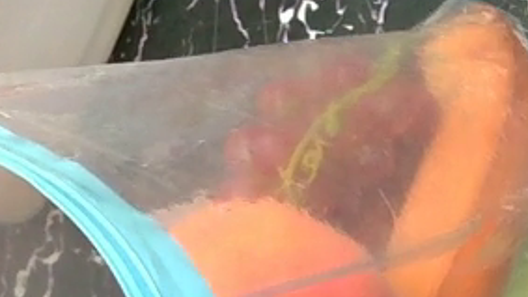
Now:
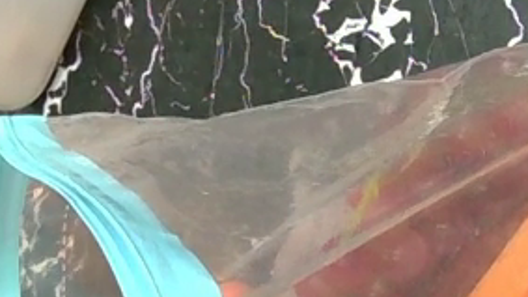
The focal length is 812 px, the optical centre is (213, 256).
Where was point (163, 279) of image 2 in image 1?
moved
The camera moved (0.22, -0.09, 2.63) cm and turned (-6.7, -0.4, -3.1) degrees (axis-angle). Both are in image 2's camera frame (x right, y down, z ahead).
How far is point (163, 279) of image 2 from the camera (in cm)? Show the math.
Match in image 1: it moved, so can't triangulate
Depth by eye ≈ 12.6 cm
